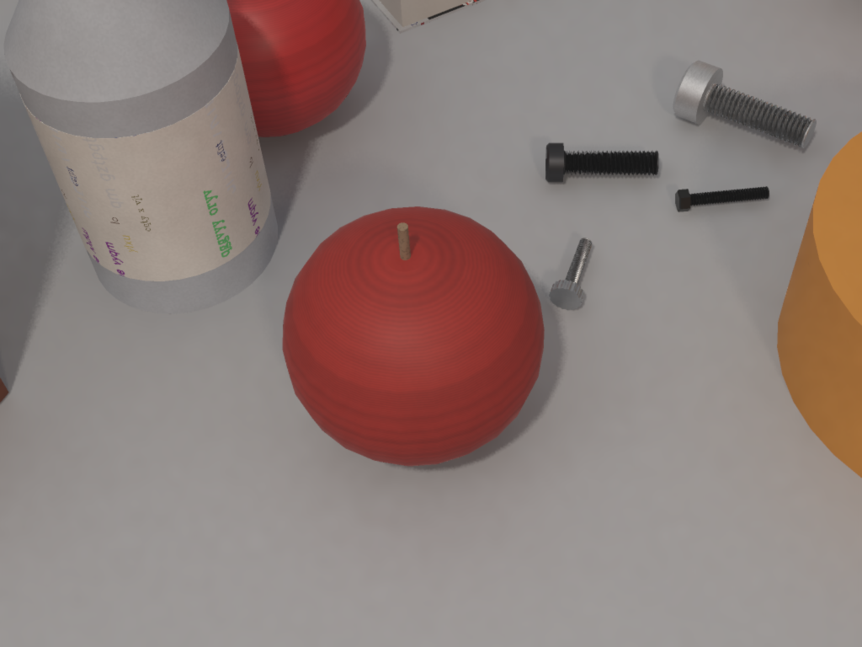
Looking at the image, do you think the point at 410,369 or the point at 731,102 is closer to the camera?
the point at 410,369

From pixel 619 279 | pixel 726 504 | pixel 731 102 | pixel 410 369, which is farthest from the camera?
pixel 731 102

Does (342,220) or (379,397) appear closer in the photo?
(379,397)

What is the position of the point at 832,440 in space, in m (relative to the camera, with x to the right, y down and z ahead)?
(0.104, 0.030, 0.301)

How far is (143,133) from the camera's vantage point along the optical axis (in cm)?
28.9

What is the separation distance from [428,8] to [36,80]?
17.7cm

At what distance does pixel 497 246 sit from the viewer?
11.14 inches

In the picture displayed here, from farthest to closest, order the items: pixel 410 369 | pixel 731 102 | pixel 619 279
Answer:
pixel 731 102 > pixel 619 279 > pixel 410 369

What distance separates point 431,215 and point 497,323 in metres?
0.034

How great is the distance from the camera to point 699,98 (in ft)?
1.212

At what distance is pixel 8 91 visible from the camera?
411mm

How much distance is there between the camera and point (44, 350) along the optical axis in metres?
0.338

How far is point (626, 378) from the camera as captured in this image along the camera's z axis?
0.321 m

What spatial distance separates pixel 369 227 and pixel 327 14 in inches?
3.94

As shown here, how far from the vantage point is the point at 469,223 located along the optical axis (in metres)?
0.285

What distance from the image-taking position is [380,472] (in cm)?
30.7

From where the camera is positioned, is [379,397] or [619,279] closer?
[379,397]

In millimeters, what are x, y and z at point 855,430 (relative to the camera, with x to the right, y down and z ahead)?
(106, 27, 290)

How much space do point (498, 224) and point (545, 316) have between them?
3.9cm

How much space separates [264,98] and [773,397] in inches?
6.81

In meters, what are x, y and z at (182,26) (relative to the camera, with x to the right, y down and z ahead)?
(-0.061, -0.073, 0.283)

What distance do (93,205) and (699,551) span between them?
182mm

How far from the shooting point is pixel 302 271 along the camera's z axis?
28.6 centimetres
